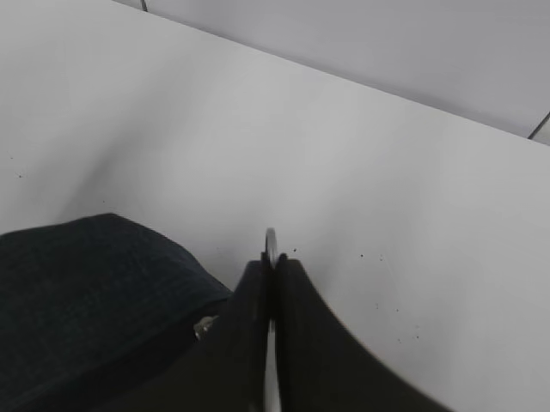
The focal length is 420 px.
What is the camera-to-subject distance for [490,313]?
294 millimetres

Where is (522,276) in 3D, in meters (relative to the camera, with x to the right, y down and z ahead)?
(0.178, 0.062, 0.307)

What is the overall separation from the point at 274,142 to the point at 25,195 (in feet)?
0.692

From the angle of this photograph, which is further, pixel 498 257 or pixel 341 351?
pixel 498 257

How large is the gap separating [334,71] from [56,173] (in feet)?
0.921

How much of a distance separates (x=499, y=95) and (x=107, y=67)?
1.223ft

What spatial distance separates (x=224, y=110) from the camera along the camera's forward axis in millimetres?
394

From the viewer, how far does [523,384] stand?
27.0 centimetres

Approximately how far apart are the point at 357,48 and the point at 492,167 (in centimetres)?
16.3

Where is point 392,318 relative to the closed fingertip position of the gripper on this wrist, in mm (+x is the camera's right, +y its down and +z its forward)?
(81, 63, 172)

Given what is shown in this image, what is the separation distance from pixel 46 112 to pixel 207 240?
0.208 m

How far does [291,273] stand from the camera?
0.105 meters

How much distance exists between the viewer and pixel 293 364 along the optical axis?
72mm

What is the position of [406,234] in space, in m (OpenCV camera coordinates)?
(0.099, 0.034, 0.325)

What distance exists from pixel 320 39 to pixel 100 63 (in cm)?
22.2

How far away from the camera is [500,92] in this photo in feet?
1.237

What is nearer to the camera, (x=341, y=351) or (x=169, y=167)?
(x=341, y=351)

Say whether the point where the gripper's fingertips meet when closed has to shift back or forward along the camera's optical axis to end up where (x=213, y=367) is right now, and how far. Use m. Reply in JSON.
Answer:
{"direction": "back", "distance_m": 0.052}

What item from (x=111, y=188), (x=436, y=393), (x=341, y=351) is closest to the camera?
(x=341, y=351)

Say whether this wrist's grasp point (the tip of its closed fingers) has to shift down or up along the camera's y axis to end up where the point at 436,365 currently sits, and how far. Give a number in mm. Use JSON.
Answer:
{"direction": "down", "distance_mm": 89}

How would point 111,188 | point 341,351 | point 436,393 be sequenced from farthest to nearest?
point 111,188
point 436,393
point 341,351

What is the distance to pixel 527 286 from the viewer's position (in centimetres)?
30.3

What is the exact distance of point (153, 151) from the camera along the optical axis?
0.370 metres

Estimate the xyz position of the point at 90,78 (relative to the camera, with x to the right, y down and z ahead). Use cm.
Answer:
(-18.3, -11.0, 41.7)

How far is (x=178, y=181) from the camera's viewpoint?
353 mm

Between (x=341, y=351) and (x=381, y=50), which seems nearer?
(x=341, y=351)

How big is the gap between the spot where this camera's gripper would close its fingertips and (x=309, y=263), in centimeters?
19.6
